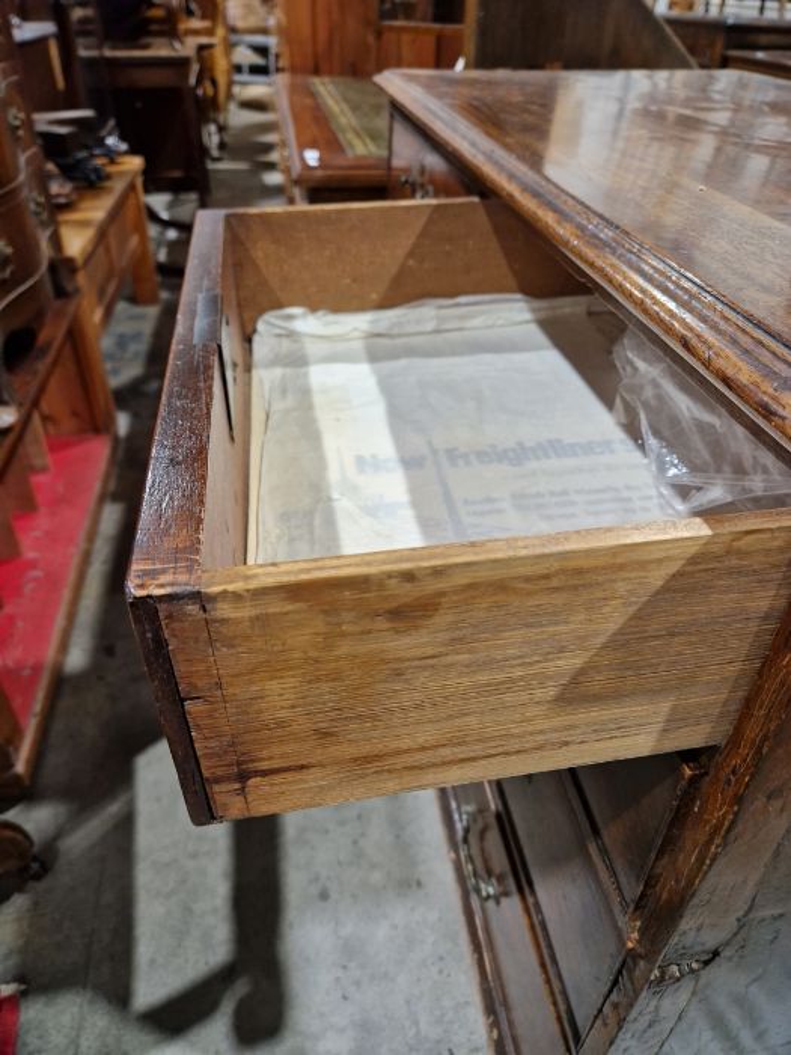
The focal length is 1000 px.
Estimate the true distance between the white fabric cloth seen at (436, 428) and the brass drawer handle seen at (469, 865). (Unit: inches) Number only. 18.5
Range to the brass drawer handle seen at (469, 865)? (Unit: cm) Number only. 103.9
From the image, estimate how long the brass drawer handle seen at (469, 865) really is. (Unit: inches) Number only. 3.7
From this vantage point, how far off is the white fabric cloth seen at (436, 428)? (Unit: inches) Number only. 34.1
